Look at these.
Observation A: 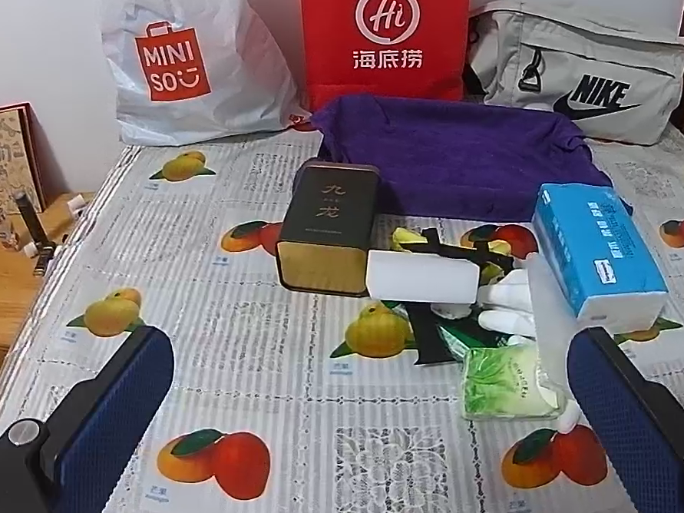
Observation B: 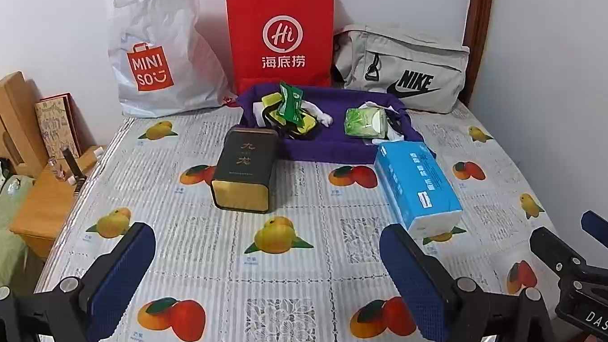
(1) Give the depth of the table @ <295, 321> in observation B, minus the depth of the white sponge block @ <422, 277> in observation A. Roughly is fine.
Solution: -8 centimeters
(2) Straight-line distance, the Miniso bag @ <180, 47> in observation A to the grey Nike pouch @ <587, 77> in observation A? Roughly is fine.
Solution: 54 centimeters
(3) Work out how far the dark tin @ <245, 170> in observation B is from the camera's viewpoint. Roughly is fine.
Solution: 37 centimeters
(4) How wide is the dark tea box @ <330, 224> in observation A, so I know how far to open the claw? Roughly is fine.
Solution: 8 centimeters
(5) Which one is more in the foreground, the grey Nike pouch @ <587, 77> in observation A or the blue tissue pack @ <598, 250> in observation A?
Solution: the blue tissue pack
